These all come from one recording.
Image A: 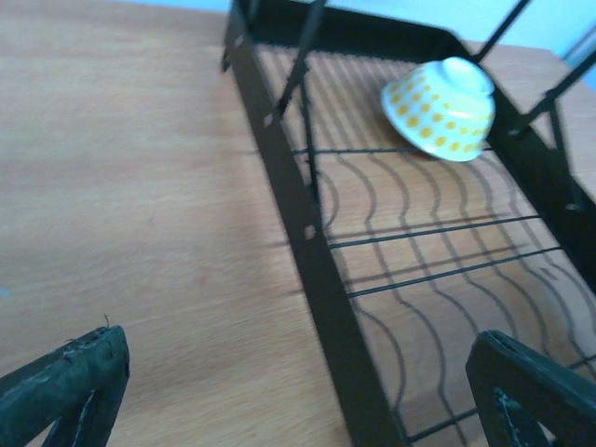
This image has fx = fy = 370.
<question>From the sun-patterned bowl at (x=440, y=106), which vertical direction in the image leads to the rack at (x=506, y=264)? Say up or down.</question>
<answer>Down.</answer>
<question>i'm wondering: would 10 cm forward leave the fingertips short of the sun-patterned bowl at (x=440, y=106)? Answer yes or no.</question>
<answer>Yes.</answer>
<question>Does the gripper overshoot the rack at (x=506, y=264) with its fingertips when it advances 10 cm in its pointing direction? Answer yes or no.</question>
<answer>No.</answer>
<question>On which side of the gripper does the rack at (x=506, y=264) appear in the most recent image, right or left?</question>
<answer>Right.</answer>
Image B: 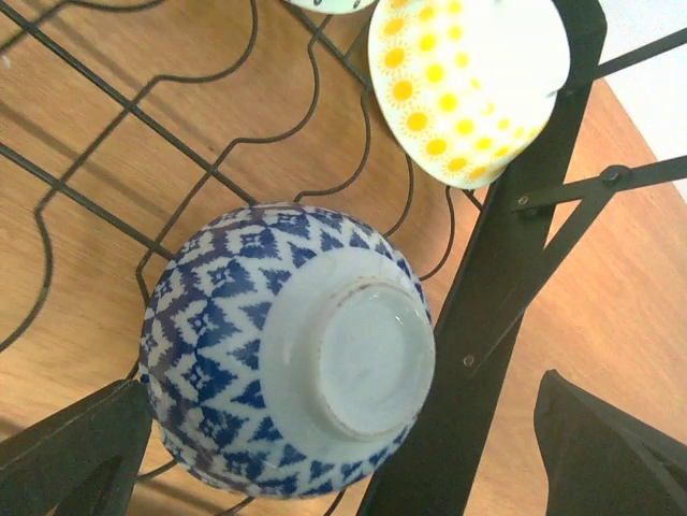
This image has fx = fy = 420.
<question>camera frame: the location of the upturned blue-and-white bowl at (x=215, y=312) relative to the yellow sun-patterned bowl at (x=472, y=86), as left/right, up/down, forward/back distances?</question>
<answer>Left by 10 cm / down by 9 cm / back by 7 cm.</answer>
